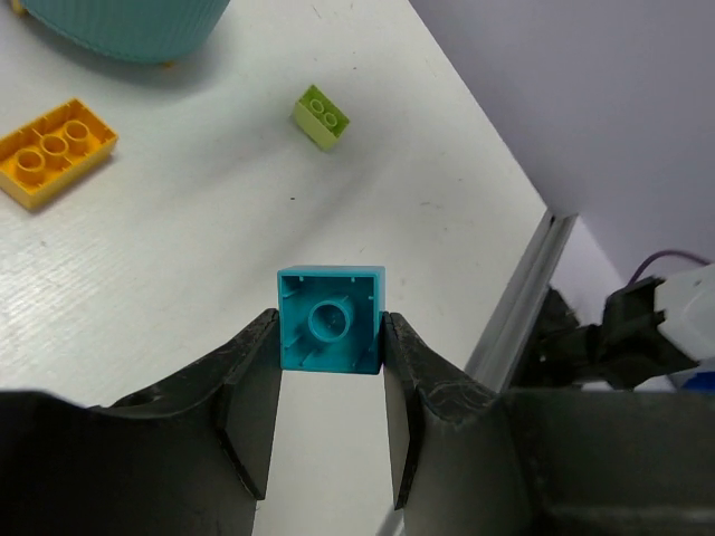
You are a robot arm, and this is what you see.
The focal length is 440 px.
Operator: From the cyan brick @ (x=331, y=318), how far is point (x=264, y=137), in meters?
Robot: roughly 0.264 meters
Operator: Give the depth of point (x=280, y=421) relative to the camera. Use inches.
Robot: Somewhere near 11.8 inches.
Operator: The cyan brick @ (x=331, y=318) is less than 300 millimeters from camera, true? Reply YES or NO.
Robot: YES
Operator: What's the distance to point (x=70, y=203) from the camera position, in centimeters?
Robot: Depth: 26.0 centimeters.
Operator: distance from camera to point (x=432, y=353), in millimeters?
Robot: About 104 millimeters from the camera.
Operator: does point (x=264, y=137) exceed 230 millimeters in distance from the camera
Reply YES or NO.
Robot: YES
